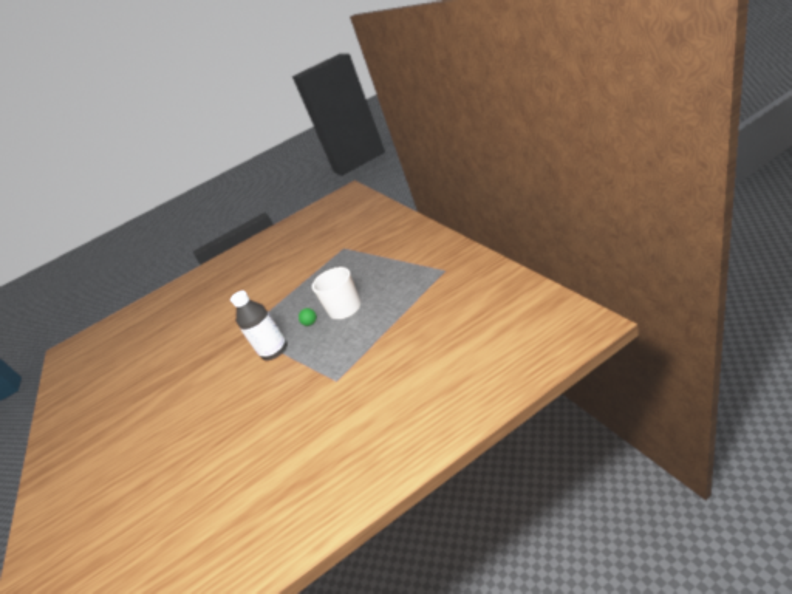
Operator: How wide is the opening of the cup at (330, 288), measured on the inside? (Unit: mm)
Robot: 78mm.
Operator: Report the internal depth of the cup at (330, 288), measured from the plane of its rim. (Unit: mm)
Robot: 72mm.
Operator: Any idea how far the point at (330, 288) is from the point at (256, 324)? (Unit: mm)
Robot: 193mm.
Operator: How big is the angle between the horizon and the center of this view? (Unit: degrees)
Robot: 34°.
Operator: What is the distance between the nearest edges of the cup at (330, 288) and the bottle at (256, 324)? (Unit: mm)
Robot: 103mm.
